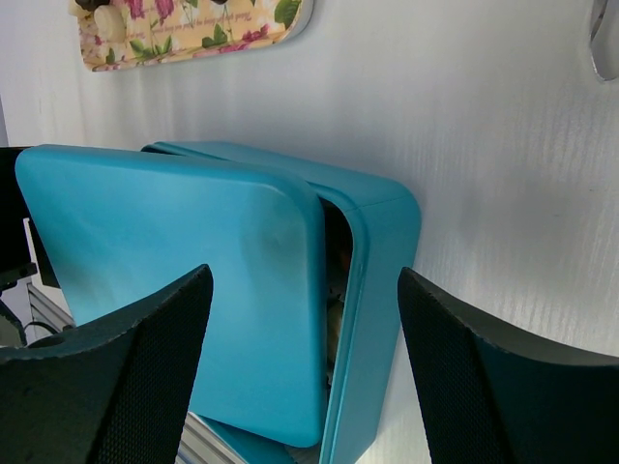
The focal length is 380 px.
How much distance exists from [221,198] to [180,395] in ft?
0.259

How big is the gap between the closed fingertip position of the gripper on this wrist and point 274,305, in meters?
0.029

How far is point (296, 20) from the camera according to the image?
0.206 meters

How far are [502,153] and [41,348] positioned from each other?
17.3cm

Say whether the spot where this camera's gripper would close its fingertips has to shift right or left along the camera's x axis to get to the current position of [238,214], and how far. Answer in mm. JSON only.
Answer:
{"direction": "left", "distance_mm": 28}

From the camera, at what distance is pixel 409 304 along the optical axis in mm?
133

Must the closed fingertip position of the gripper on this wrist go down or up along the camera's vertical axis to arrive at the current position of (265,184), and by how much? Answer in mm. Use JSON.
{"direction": "up", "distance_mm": 37}

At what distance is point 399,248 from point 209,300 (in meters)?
0.089

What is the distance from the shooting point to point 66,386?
61 mm

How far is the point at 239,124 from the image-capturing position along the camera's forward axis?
268 mm

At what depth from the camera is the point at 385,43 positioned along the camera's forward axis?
0.190m

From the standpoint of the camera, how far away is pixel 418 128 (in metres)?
0.187

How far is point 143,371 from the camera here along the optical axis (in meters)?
0.089

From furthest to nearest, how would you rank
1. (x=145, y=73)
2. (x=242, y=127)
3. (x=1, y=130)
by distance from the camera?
(x=1, y=130), (x=145, y=73), (x=242, y=127)

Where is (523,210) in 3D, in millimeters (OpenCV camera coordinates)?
(92, -9, 163)

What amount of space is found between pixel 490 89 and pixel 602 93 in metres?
0.040

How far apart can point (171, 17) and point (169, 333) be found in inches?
11.03

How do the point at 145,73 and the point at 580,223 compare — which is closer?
the point at 580,223

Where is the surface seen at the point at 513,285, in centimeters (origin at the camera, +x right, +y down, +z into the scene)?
(9.2, 2.5, 17.1)

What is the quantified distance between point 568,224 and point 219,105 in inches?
9.15

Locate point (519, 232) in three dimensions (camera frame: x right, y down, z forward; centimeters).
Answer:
(9.2, 0.0, 16.5)

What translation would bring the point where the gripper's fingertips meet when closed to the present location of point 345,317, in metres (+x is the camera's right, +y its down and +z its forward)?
(0.017, 0.018, 0.010)

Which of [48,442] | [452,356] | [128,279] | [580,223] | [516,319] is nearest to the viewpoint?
[48,442]

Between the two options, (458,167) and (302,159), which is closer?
(458,167)

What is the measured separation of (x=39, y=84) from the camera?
0.513 meters

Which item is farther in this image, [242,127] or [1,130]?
[1,130]

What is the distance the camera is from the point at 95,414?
0.227 ft
